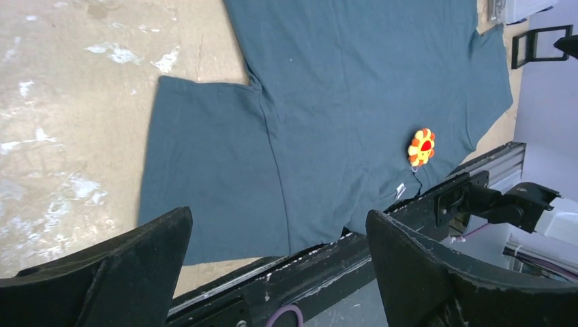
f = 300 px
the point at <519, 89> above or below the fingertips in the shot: above
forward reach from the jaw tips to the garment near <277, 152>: 16.8 cm
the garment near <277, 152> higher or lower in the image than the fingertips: higher
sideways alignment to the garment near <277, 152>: left: 1.1 cm
